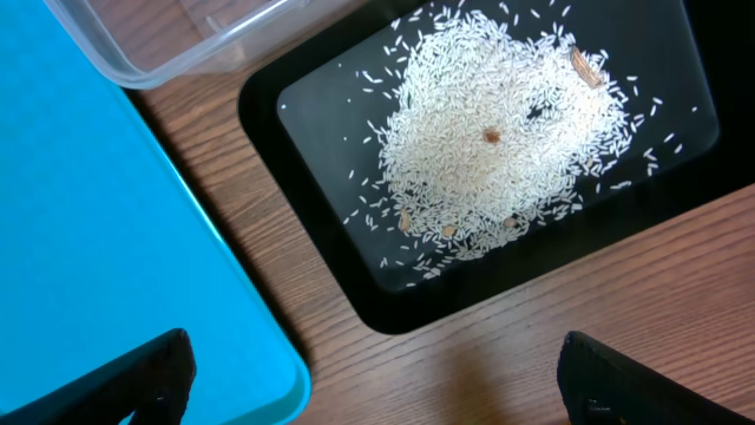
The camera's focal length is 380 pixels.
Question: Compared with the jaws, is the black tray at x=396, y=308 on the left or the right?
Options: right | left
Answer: right

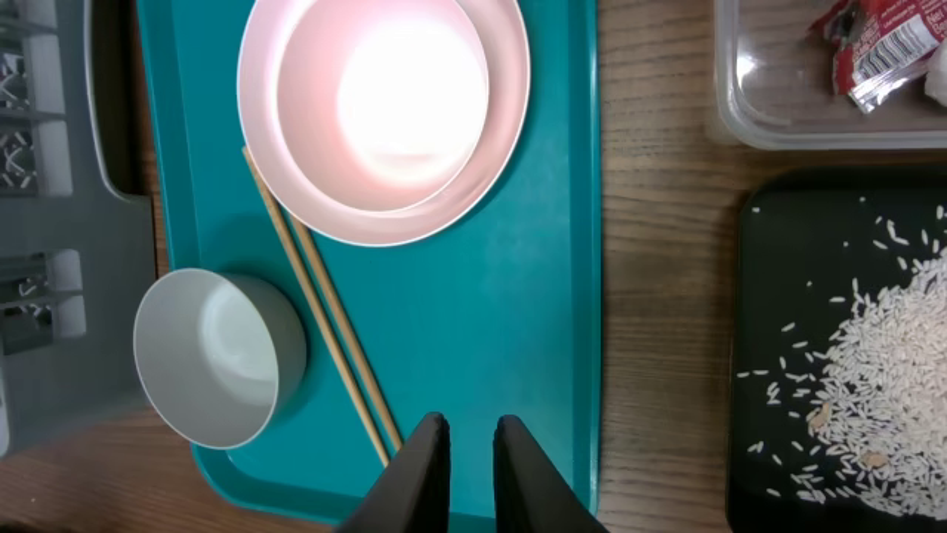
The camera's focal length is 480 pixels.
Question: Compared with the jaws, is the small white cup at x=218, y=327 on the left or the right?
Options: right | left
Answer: left

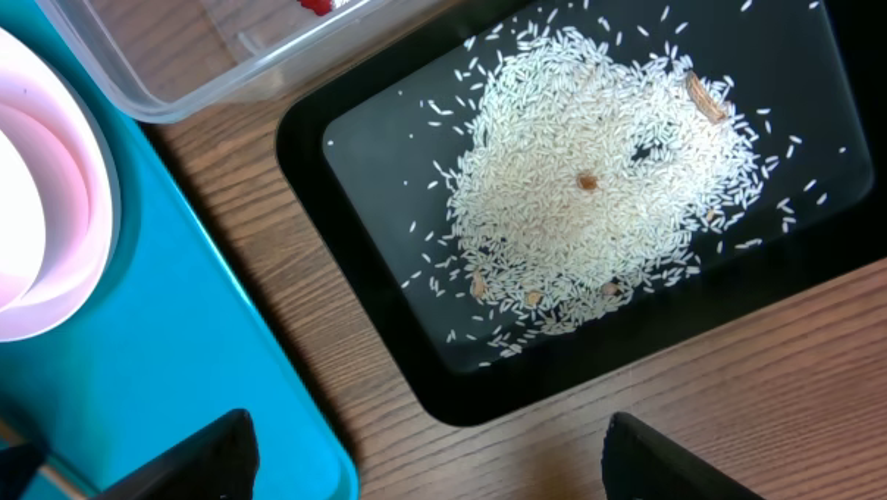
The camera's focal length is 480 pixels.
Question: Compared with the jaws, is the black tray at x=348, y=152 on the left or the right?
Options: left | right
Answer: left

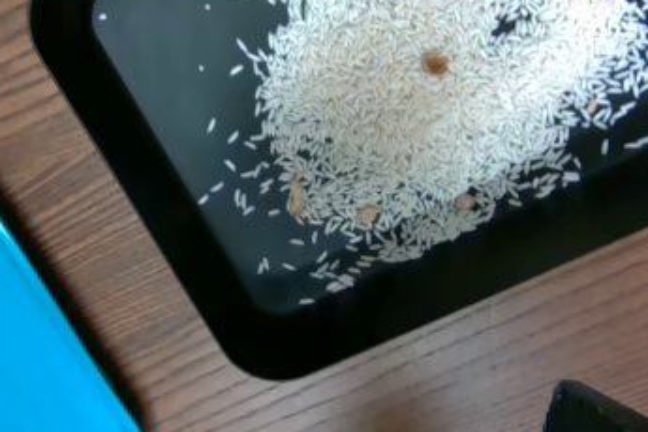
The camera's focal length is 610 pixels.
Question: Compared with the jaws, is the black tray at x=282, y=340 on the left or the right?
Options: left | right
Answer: right

